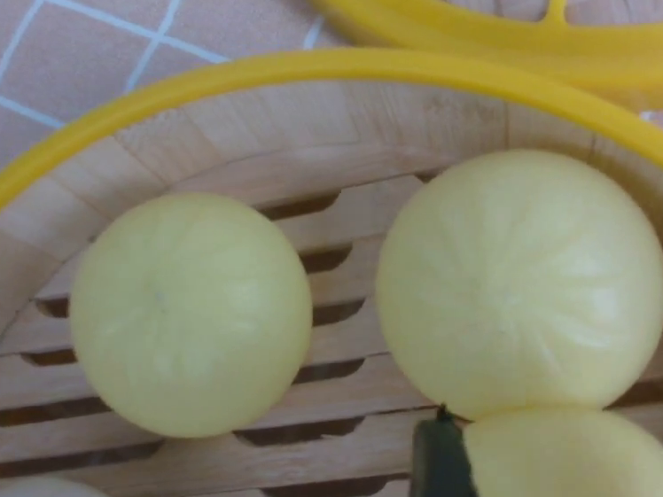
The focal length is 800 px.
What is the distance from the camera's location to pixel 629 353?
14.9cm

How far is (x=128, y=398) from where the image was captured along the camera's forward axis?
17.1 cm

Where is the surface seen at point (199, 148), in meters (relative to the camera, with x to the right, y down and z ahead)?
(-0.033, -0.025, 0.198)

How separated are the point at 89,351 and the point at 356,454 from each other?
66 millimetres

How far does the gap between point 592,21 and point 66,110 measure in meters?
0.165

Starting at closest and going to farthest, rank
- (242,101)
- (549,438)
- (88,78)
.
(549,438) < (242,101) < (88,78)

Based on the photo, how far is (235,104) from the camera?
7.18 inches

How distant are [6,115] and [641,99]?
20.0 cm

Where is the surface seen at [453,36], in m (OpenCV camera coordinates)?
(0.032, -0.055, 0.216)

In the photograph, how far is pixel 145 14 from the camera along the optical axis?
270mm

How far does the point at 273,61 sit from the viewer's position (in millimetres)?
177

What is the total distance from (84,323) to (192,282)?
2.9cm

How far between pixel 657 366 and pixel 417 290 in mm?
55

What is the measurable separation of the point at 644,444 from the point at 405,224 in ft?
0.200

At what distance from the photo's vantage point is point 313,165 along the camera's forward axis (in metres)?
0.202

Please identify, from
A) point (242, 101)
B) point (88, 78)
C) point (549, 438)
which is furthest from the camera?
point (88, 78)

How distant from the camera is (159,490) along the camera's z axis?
0.194 metres

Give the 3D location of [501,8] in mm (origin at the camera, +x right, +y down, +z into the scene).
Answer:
(43, -62, 214)

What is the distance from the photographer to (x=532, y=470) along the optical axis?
0.460 ft

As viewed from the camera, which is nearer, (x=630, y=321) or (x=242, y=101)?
(x=630, y=321)

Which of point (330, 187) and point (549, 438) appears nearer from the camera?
point (549, 438)

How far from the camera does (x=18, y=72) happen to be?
27.9 centimetres

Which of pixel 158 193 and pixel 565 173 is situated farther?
pixel 158 193
